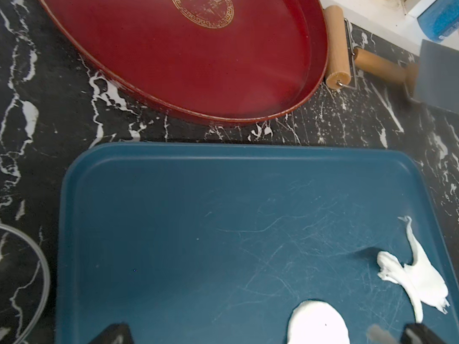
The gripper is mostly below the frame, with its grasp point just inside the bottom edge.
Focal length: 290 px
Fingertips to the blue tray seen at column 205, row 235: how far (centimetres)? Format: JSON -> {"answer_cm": 14.0}
